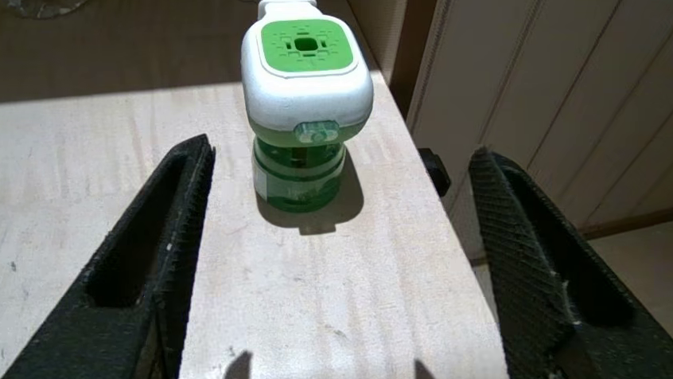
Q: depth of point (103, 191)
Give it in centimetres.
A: 24.8 centimetres.
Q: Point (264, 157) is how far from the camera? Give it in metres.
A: 0.224 metres.
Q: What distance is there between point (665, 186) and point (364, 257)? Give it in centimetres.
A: 113.3 centimetres.
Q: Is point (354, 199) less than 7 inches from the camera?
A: No.
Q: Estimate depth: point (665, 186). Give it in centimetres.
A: 113.9 centimetres.
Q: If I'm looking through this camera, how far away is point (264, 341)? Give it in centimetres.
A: 20.6 centimetres.
